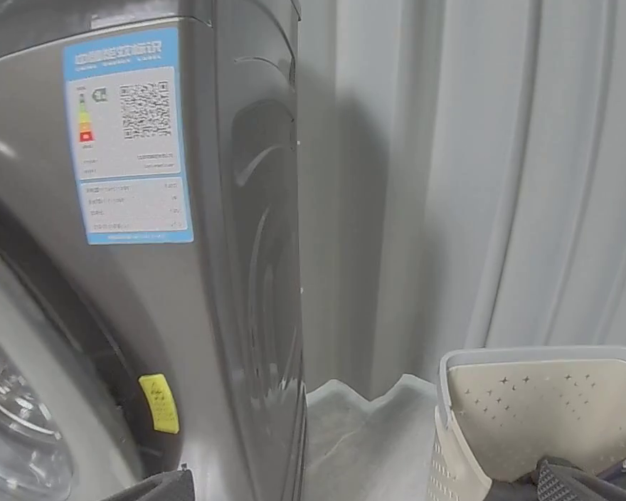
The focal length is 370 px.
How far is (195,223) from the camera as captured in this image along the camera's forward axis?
0.196 m

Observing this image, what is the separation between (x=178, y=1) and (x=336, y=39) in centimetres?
60.4

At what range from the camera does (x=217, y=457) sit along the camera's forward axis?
0.261 meters

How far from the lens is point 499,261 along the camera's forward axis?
74.0cm

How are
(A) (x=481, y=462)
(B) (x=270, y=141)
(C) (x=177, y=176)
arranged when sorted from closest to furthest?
(C) (x=177, y=176) < (B) (x=270, y=141) < (A) (x=481, y=462)

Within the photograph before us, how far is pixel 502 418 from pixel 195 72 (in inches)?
25.10

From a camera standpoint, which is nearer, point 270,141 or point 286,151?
point 270,141

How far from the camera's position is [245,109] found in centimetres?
25.7

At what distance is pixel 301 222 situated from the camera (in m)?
0.734

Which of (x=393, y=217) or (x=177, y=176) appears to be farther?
(x=393, y=217)

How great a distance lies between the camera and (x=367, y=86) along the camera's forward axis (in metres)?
0.659

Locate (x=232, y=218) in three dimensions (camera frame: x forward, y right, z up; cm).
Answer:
(23.4, -5.1, 2.1)

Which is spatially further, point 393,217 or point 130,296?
point 393,217

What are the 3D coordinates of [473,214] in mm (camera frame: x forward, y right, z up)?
(727, 331, 79)

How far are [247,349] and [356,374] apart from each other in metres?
0.664

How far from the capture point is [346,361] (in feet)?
2.926

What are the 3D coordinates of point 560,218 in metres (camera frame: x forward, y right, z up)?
(0.692, 0.526, 0.078)

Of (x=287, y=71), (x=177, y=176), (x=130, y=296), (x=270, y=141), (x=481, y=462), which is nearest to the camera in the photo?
(x=177, y=176)

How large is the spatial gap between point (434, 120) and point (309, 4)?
0.333 meters

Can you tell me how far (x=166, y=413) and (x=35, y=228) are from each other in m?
0.153

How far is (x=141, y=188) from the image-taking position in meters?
0.189

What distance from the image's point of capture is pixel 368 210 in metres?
0.720

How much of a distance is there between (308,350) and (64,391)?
2.260 ft
